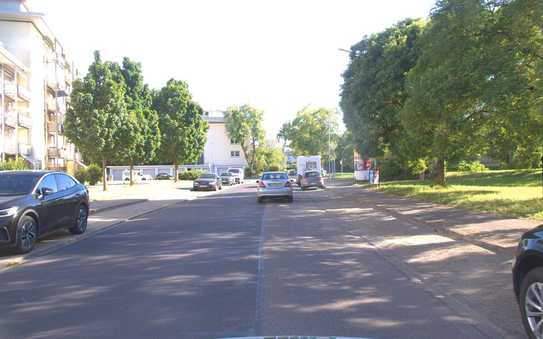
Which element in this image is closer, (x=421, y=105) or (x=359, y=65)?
(x=421, y=105)

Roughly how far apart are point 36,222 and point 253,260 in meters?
4.98

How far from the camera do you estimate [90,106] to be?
3025cm

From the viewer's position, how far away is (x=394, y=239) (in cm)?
1007

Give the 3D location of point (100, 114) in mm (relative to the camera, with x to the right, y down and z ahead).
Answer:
(-11655, -3309, 30302)

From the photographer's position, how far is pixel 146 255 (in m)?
8.57

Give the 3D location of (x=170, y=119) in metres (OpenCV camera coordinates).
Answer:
(-11.48, -4.89, 49.75)

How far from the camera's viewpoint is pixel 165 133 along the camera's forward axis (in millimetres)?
50367

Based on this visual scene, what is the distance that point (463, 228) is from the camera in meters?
10.6

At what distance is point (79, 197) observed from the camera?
1186cm

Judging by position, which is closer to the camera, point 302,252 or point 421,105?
point 302,252

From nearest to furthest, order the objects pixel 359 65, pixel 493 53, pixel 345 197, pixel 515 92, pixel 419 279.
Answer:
pixel 419 279, pixel 515 92, pixel 493 53, pixel 359 65, pixel 345 197

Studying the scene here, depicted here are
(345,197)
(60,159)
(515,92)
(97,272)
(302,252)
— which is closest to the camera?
(97,272)

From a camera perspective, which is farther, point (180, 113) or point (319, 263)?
point (180, 113)

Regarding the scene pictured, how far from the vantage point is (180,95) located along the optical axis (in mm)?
50640

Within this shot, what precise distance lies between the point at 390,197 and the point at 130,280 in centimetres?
1687

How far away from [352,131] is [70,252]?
17.8 metres

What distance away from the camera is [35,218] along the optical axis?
9559 mm

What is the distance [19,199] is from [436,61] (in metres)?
14.0

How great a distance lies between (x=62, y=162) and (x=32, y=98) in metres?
16.8

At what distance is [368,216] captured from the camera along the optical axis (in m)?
15.0

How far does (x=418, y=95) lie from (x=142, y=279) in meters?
11.9

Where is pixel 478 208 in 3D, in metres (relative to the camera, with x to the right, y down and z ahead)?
(6.38, 1.24, 14.34)
